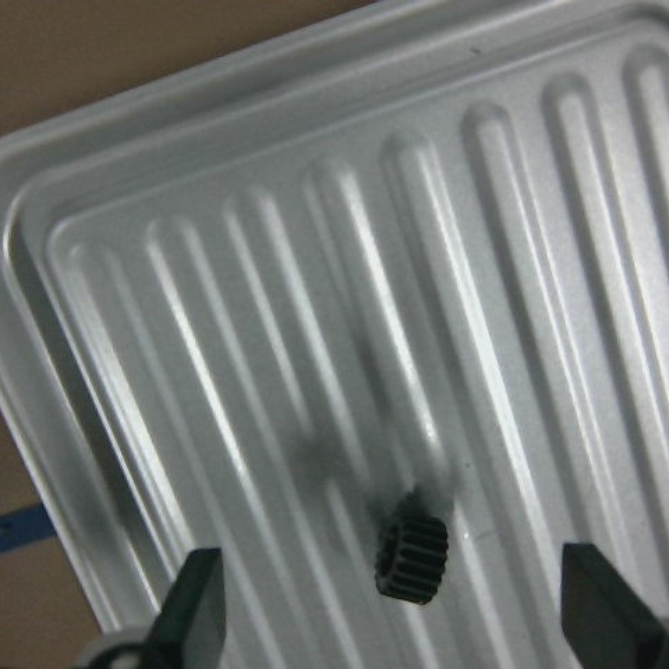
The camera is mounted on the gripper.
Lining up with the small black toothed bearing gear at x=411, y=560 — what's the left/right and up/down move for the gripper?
right: 0.2 inches, then up: 0.1 inches
